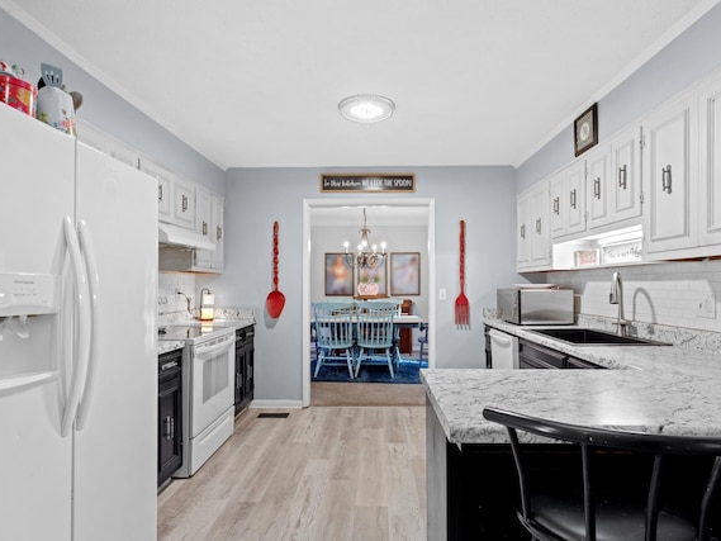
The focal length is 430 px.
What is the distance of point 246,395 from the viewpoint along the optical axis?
399 centimetres

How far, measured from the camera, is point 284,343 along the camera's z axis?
168 inches

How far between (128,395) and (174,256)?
6.75 ft

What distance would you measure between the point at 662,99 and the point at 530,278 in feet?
7.60

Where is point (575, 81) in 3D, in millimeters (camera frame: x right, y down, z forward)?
(1257, -1101, 2499)

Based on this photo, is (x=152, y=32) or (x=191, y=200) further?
(x=191, y=200)

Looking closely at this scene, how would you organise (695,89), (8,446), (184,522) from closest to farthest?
(8,446) → (695,89) → (184,522)

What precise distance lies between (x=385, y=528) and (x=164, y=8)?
2607 millimetres

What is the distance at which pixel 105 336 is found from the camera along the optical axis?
1417 millimetres

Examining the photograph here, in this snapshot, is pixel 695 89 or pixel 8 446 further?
pixel 695 89

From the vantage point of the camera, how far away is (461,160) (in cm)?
407

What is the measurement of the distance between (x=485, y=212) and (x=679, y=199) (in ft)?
7.79

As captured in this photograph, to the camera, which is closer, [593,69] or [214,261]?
[593,69]

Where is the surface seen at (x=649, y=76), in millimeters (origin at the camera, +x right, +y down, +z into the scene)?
(1481, -994, 2190)

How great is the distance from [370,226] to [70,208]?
7.10m

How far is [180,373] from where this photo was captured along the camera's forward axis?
8.77 feet

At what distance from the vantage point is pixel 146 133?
294 centimetres

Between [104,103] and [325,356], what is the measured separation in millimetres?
4220

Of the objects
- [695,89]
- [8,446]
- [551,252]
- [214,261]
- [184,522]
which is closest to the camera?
[8,446]

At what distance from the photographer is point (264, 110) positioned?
2.93m

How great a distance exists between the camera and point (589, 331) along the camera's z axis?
3.04 m

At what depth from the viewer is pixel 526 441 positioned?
37.6 inches

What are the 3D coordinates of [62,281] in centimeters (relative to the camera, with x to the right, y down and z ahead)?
(-84, 3, 123)
